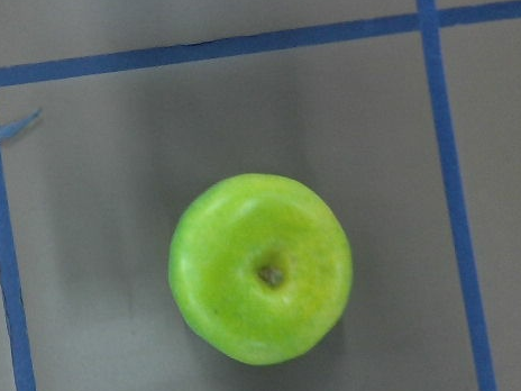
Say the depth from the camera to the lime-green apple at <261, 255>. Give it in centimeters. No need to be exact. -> From the lens, the lime-green apple at <261, 255> is about 22cm away.
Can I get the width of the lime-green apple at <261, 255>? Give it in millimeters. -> The lime-green apple at <261, 255> is approximately 79mm in width.
